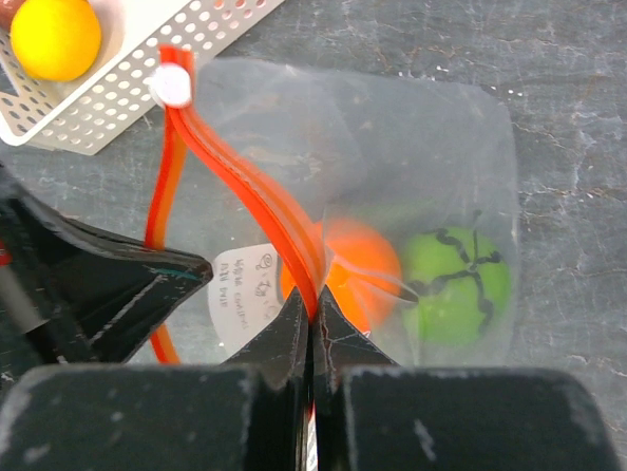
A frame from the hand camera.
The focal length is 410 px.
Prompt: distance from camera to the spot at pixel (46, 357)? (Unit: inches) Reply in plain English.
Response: The camera sees the spot at pixel (46, 357) at a depth of 6.1 in.

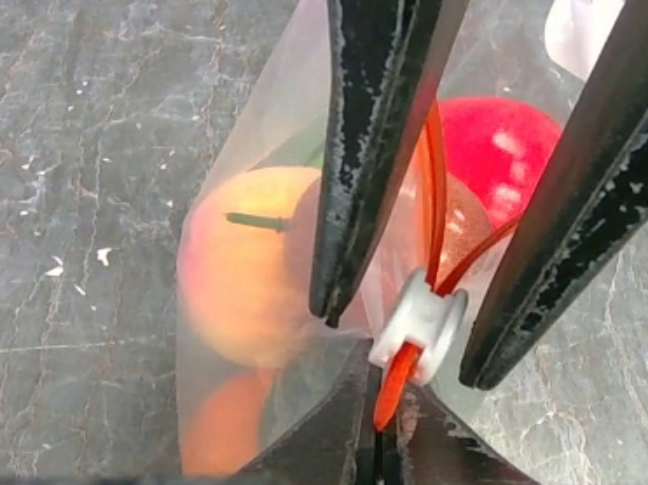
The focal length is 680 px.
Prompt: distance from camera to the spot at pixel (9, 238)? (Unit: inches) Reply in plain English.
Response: The camera sees the spot at pixel (9, 238) at a depth of 14.8 in.

